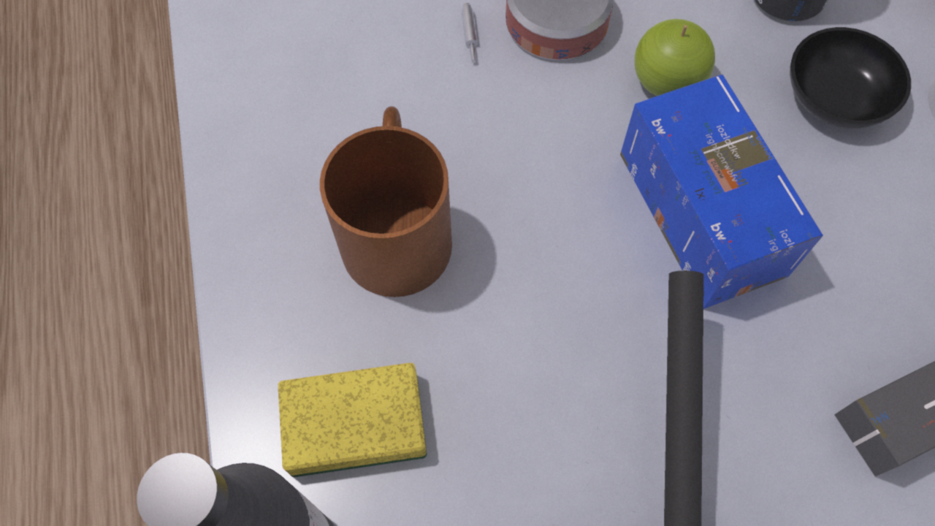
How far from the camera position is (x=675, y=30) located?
0.632m

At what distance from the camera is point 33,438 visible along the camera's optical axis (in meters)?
1.392

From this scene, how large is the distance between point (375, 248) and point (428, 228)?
36 millimetres

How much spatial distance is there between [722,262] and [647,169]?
0.329 feet

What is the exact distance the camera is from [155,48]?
1718 millimetres

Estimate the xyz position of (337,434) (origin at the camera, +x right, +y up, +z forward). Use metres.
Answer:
(-0.082, -0.108, 0.537)

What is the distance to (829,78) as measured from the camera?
2.214 ft

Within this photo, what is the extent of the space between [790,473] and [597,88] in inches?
12.60

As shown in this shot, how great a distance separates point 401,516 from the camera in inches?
21.34

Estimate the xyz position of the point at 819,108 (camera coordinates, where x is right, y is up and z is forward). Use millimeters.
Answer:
(262, 115, 634)

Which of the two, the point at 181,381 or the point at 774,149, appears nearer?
the point at 774,149

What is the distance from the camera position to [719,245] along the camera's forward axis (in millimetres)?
544

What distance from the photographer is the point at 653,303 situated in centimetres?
60.1

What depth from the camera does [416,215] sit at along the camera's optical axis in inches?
24.68

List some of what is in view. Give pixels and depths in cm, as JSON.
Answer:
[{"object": "bowl", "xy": [849, 77], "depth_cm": 67.5}, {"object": "sponge", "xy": [350, 420], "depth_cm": 54.1}]

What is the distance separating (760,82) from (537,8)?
7.39 inches

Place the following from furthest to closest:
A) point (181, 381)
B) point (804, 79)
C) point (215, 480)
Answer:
point (181, 381) > point (804, 79) > point (215, 480)

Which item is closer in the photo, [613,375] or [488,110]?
[613,375]
